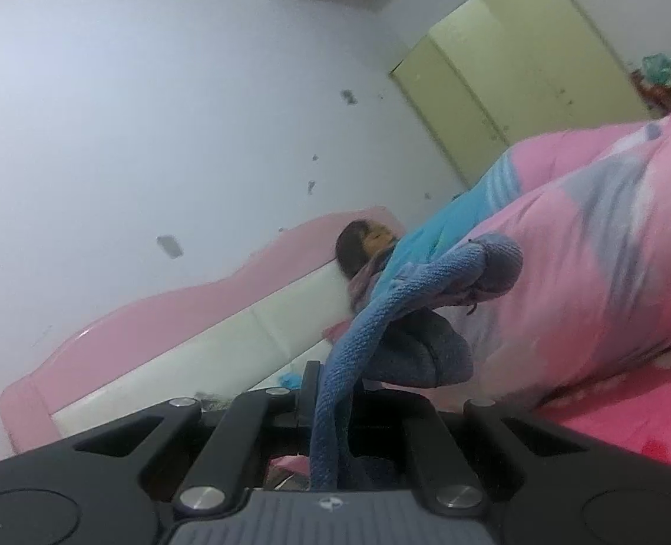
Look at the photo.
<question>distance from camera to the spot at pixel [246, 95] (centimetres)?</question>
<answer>164.4 centimetres</answer>
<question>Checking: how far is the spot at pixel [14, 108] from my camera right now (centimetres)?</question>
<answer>108.4 centimetres</answer>
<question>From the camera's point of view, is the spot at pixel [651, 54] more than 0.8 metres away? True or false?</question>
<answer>true</answer>
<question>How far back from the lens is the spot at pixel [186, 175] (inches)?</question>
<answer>53.7 inches</answer>
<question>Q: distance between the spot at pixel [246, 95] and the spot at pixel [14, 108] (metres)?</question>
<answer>0.909 metres</answer>
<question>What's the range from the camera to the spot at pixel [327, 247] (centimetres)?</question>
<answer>146.4 centimetres</answer>
